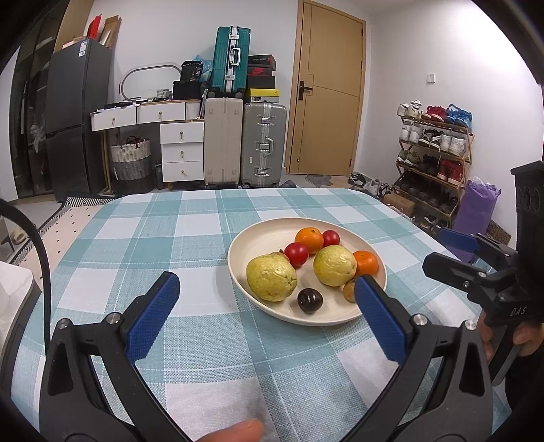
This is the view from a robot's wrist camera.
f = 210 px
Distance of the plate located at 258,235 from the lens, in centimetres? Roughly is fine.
30 centimetres.
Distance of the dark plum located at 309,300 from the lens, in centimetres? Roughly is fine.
19 centimetres.
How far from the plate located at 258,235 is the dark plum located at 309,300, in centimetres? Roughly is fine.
14 centimetres.
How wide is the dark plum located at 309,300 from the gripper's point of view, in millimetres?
24 millimetres.
